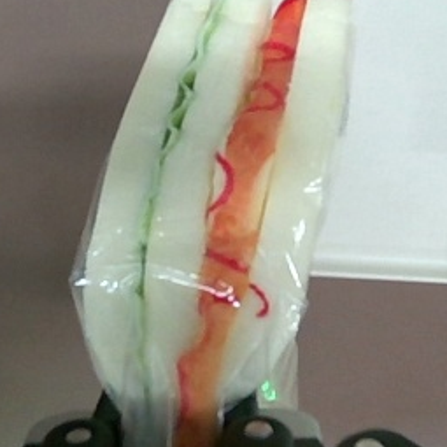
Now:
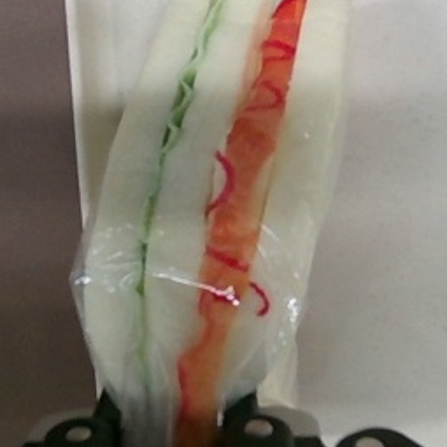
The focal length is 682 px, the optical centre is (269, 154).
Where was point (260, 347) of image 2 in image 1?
moved
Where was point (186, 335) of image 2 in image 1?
moved
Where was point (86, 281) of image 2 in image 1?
moved
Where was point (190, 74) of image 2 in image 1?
moved
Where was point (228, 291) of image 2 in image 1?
moved
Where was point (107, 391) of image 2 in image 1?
on the gripper
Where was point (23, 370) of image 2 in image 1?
hidden
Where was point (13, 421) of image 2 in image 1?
hidden
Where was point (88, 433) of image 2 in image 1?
on the gripper
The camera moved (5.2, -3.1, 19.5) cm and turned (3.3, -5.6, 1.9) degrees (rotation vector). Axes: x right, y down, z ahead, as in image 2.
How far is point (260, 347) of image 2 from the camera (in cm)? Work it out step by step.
Match in image 1: it moved, so can't triangulate
Depth by eye ~ 13.0 cm
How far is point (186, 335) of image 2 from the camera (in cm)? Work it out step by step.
Match in image 1: it moved, so can't triangulate
Depth by eye ~ 12.6 cm
